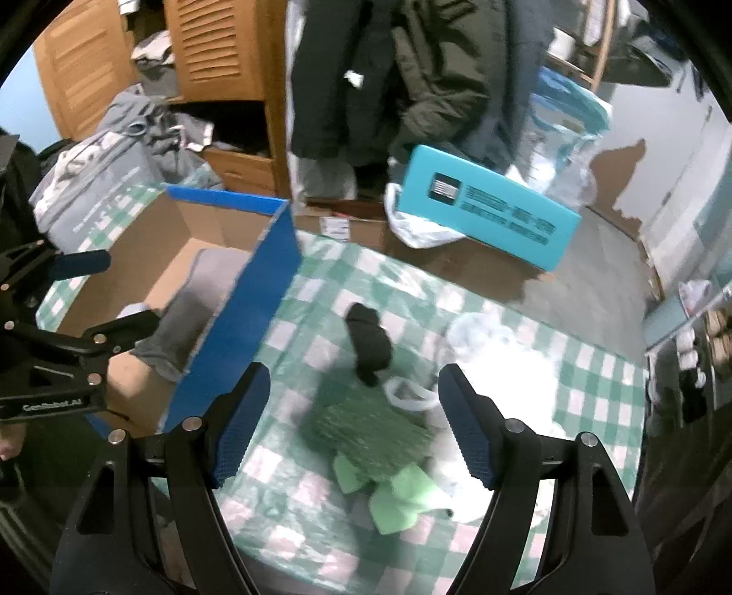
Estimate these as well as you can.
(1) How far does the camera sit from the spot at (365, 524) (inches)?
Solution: 8.7 in or so.
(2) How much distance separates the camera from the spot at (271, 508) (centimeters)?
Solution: It's about 21.8 cm away.
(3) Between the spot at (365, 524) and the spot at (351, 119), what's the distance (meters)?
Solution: ~0.666 m
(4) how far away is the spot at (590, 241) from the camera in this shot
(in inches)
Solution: Maybe 39.7 in.
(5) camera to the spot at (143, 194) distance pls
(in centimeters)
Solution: Depth: 47.8 cm.
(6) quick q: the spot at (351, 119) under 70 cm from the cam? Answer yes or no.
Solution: Yes.
